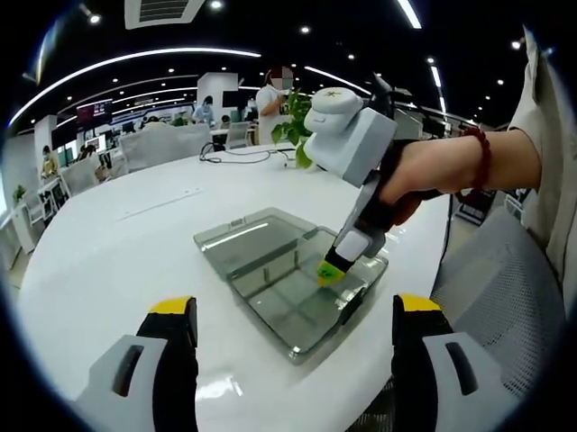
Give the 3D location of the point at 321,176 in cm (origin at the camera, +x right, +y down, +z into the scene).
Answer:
(10.0, -13.6, 65.5)

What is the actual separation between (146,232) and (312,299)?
35.0cm

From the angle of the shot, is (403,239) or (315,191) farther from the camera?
(315,191)

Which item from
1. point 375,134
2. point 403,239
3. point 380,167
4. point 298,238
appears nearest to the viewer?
point 375,134

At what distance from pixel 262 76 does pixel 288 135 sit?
18.031 feet

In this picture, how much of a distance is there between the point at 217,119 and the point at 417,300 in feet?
14.38

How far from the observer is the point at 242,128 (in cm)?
283.0

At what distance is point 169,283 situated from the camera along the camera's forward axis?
216 millimetres

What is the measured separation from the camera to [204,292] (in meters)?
0.21

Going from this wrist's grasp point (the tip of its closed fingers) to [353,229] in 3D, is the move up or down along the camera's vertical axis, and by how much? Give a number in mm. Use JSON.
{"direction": "up", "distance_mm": 47}

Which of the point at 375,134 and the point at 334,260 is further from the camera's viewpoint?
the point at 334,260

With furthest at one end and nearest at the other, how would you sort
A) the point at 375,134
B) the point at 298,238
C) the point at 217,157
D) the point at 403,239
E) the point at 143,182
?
the point at 217,157 → the point at 143,182 → the point at 403,239 → the point at 298,238 → the point at 375,134

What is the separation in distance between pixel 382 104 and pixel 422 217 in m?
2.01

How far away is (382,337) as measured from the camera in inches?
6.53

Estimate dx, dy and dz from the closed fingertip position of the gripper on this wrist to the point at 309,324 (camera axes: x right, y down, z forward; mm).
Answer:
(15, 63, 71)

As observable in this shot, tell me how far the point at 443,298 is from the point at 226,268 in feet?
1.01

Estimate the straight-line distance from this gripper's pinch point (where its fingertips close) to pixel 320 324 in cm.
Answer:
9.9

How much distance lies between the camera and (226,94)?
3095mm

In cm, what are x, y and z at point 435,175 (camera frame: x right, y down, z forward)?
(11.0, -3.1, 11.4)

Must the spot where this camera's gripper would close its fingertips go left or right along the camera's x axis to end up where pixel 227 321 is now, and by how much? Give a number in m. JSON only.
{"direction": "left", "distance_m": 0.077}

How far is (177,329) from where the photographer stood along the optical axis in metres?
0.06

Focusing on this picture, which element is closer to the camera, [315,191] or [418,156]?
[418,156]

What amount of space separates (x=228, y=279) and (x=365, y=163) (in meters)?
0.17

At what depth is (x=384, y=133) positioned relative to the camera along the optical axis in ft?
0.39

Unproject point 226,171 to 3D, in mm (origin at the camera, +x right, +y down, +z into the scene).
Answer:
(-255, -170, 687)

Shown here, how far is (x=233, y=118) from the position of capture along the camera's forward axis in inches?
136.62

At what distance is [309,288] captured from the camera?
0.767 feet
